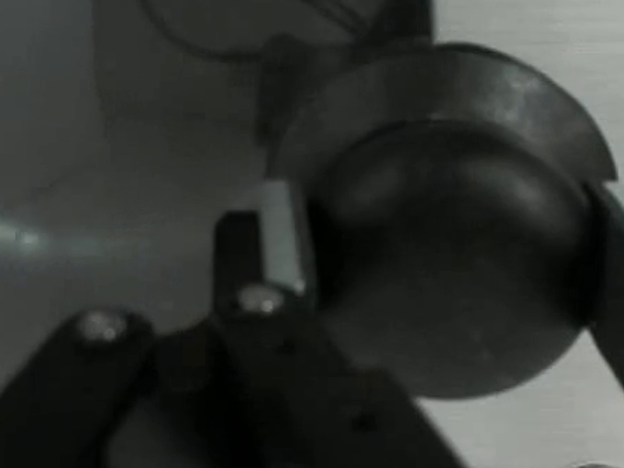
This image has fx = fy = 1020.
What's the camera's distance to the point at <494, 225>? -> About 157 mm.
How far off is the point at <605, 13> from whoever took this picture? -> About 395 mm.
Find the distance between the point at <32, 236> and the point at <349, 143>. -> About 100 mm.
